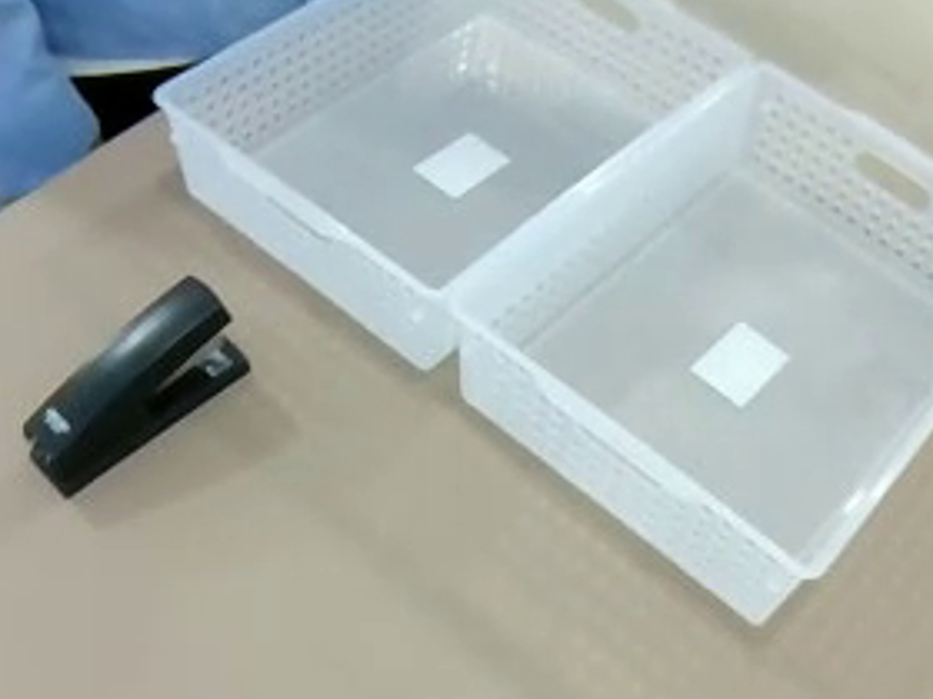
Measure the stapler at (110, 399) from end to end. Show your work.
Physical span ≈ 11.6 cm
Edges: (31, 455), (227, 317)
Span in the image = √((227 - 31)² + (455 - 317)²) = 240 px
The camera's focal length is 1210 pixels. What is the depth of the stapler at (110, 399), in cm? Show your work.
Depth = focal length · physical span / span in the image = 1210 · 11.6 / 240 = 58.5 cm
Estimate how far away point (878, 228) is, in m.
0.683
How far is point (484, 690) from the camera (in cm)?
54.1
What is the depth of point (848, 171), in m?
0.675
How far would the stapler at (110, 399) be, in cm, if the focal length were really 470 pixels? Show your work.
Depth = focal length · physical span / span in the image = 470 · 11.6 / 240 = 22.7 cm
